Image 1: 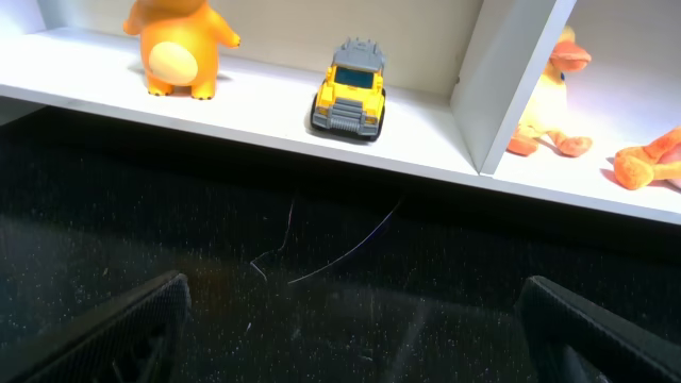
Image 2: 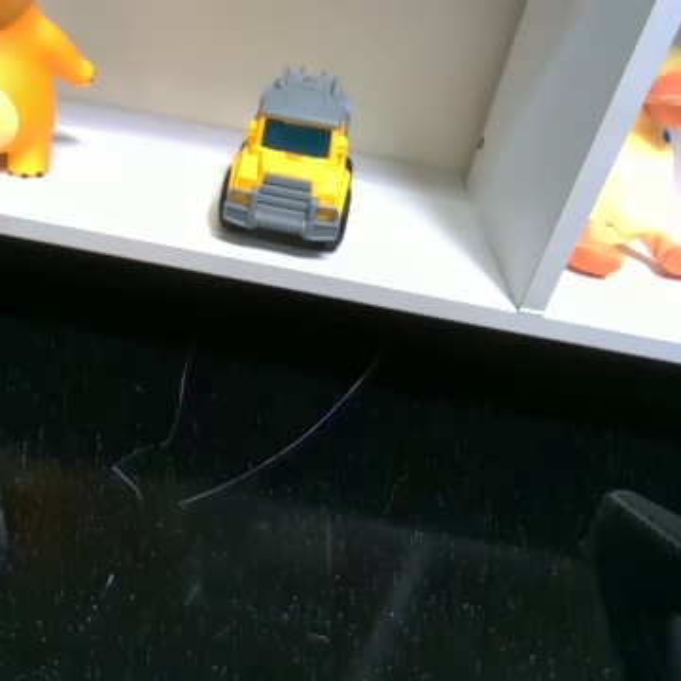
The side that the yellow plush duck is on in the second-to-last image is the right.
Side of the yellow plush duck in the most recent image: right.
